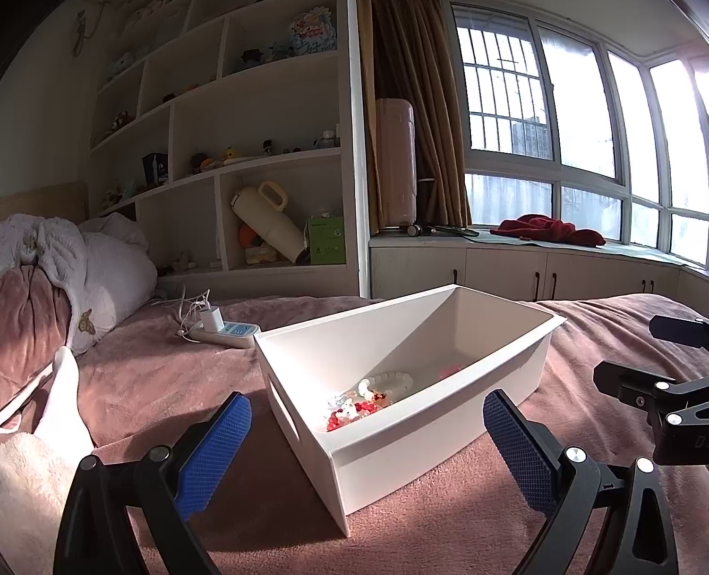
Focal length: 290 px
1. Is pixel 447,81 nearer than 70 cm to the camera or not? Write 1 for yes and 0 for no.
0
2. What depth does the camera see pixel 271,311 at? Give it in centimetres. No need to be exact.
61 cm.
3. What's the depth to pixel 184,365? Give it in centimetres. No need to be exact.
41 cm.
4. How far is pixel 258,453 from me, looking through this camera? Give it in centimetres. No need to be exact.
24 cm.
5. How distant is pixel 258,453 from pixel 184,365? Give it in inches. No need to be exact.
10 in.
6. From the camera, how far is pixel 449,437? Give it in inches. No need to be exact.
8 in.
